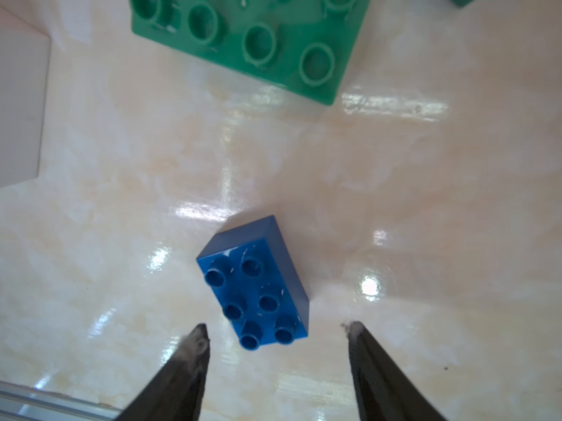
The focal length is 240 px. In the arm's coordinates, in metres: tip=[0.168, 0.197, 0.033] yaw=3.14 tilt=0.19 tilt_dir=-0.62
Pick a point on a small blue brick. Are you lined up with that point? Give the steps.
Small blue brick: at (245, 264)
Going straight down, the gripper lands at: (276, 334)
Gap right in the picture ~ -0.012 m
Gap up in the picture ~ 0.030 m
Picture right, in the arm's axes = (cos(yaw), sin(yaw)) = (cos(3.14), sin(3.14)) = (-1.000, 0.002)
Picture up, in the arm's axes = (-sin(yaw), cos(yaw)) = (-0.002, -1.000)
Move = gap right * picture right + gap up * picture up = -0.012 * (-1.000, 0.002) + 0.030 * (-0.002, -1.000) = (0.012, -0.030) m
New position = tip + move = (0.168, 0.197) + (0.012, -0.030) = (0.180, 0.167) m
Length of the move = sqrt(0.012**2 + (-0.030)**2) = 0.032 m
Lined up (within 0.02 m)? 0.032 >= 0.02, so no
